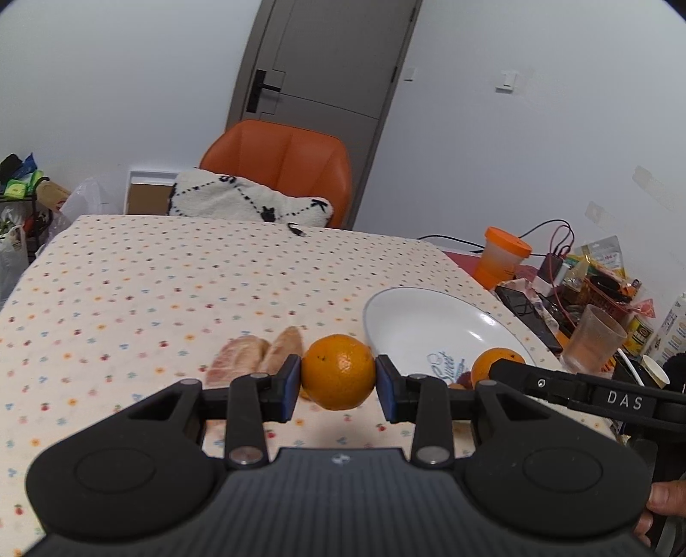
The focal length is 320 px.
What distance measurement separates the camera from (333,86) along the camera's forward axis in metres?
1.471

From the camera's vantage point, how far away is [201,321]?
28.1 centimetres

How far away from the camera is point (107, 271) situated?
0.968 ft

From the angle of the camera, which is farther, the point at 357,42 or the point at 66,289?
the point at 357,42

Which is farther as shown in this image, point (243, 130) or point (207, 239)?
point (243, 130)

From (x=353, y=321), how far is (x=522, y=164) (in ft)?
3.174

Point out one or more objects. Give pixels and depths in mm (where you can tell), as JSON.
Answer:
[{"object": "orange-lidded cup", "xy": [504, 257], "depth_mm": 538}, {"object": "orange chair", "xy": [279, 163], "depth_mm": 931}, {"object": "white pillow", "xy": [249, 202], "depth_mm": 821}, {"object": "clear plastic cup", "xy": [596, 339]}, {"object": "white plate", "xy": [412, 317], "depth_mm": 361}]

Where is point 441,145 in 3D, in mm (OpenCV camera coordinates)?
(451, -636, 1289)

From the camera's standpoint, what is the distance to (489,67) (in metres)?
0.982

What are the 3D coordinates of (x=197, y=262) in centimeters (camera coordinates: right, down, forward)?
(-18.0, -3.0, 37.0)

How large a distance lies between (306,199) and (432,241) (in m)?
0.685

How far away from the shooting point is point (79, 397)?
16.3cm

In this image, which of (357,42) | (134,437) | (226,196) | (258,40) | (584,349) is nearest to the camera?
(134,437)

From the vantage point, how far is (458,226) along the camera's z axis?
1223mm

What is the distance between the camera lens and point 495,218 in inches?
41.38

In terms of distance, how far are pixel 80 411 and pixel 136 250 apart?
0.820 ft

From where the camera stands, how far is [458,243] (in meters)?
1.216

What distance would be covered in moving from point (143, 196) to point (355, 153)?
1189 millimetres
